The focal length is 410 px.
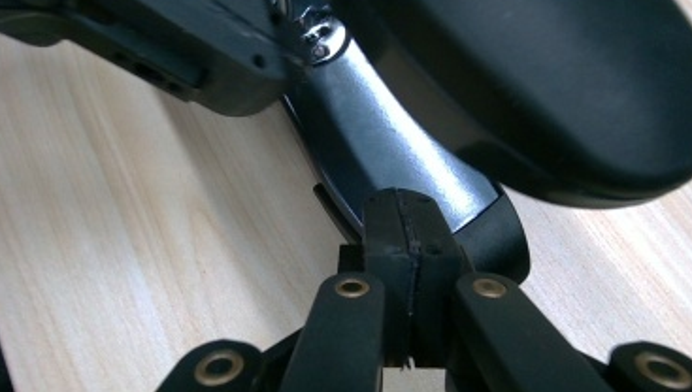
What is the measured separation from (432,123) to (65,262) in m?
0.126

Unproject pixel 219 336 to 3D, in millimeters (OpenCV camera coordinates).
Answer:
(-38, 42, 124)

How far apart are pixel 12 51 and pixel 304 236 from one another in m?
0.131

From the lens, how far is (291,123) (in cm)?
14.9

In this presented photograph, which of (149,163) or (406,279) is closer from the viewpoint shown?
(406,279)

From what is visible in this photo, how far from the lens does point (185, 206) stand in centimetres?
13.8

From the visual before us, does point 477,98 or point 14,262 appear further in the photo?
point 14,262

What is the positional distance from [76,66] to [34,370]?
0.105 metres

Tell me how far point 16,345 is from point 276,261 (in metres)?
0.078

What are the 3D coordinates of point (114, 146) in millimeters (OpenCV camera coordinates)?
(-80, -17, 144)

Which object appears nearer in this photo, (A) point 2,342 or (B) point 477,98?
(B) point 477,98

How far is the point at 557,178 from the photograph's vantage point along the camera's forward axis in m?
0.049

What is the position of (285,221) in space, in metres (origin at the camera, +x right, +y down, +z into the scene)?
(-0.020, 0.008, 0.137)

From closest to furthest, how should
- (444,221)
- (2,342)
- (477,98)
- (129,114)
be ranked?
1. (477,98)
2. (444,221)
3. (2,342)
4. (129,114)

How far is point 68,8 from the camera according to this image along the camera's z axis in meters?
0.069

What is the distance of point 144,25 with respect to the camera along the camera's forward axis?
0.073 m

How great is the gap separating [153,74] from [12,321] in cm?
9.5

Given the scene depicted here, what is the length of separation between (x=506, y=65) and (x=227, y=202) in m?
0.109

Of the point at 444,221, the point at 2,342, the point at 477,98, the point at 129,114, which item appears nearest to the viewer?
the point at 477,98

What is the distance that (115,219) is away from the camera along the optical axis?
0.445 feet

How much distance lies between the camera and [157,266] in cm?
13.1

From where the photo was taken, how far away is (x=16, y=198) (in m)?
0.137

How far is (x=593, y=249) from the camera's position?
0.138m
